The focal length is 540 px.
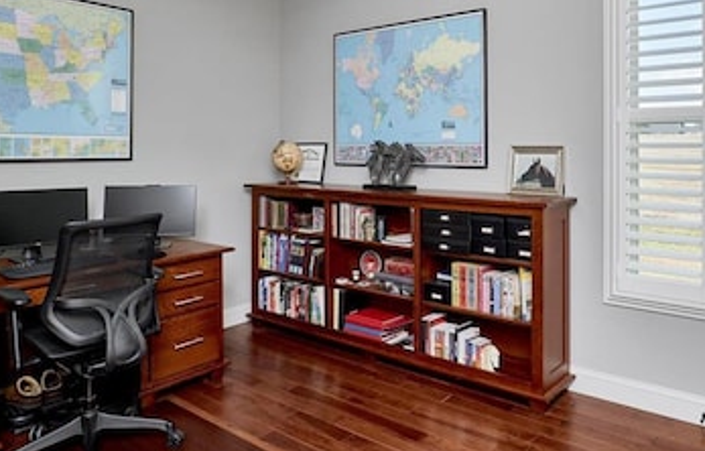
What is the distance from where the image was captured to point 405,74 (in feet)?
11.7

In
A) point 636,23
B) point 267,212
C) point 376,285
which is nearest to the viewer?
point 636,23

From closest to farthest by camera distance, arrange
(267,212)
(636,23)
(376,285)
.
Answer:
(636,23) → (376,285) → (267,212)

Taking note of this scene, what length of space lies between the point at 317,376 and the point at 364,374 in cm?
27

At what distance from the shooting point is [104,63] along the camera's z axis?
3.49 m

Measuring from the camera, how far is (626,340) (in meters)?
2.81

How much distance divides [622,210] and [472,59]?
126cm

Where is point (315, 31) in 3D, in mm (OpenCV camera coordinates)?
(-267, -1524, 4139)

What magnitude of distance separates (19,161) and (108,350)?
4.67ft

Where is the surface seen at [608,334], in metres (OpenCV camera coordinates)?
(1.38, 0.57, 2.87)

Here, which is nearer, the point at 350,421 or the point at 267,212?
the point at 350,421

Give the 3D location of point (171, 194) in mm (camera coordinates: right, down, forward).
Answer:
(-1106, -224, 3579)

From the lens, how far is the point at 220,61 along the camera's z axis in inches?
160

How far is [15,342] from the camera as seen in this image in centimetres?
296

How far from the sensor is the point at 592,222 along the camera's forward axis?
2.85 meters

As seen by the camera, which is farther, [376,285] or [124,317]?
[376,285]

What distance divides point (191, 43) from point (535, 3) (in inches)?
94.5

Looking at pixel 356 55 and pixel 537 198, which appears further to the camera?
pixel 356 55

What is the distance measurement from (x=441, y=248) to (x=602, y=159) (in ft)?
3.31

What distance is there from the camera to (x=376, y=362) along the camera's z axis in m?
3.52

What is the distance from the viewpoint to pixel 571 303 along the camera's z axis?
299 centimetres

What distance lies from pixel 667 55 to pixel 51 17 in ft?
11.2

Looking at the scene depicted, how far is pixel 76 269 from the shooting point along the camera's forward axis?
8.02 ft
